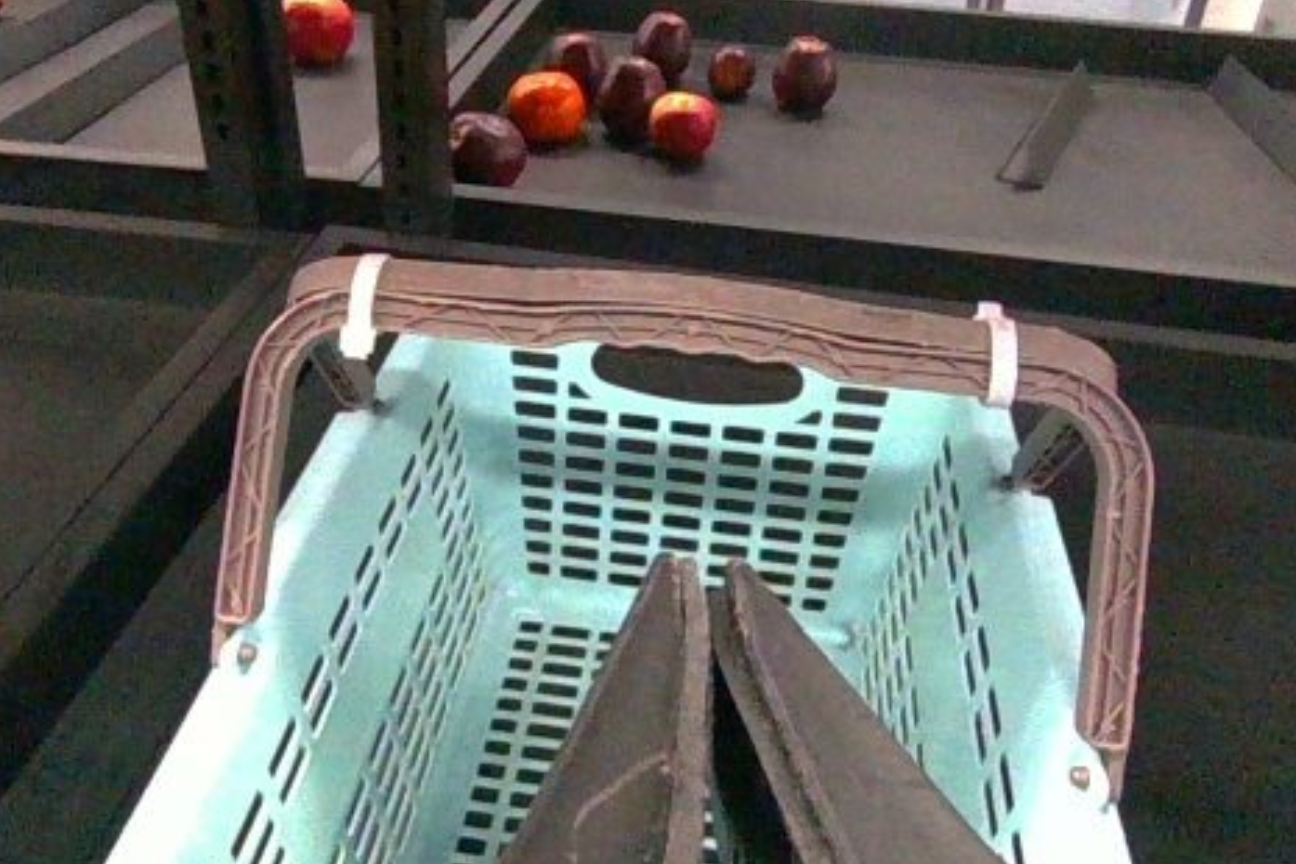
| the orange-red fruit at (547,104) grasp width | 93 mm |
| the apple at (634,85) vs the basket nearer camera | the basket |
